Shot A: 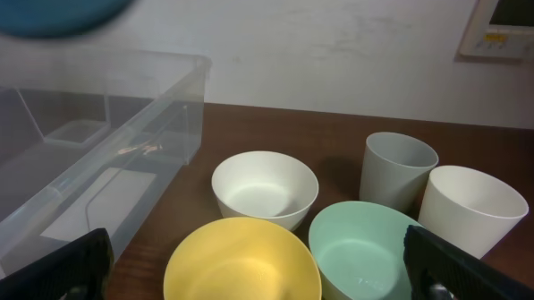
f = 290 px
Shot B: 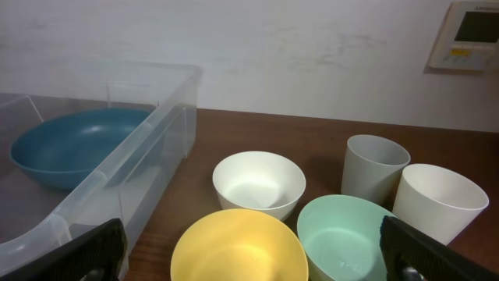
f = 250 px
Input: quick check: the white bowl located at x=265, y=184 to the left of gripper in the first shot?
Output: no
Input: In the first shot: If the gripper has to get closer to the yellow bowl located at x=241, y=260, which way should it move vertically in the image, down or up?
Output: down
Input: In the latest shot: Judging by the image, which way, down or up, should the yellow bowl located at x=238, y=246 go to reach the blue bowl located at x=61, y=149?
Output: up
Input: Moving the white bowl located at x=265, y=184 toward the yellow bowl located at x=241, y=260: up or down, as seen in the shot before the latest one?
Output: down
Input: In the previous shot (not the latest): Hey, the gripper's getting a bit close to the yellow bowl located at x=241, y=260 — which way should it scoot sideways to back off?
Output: right
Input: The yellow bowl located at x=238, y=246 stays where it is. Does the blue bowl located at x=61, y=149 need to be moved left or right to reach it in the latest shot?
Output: right
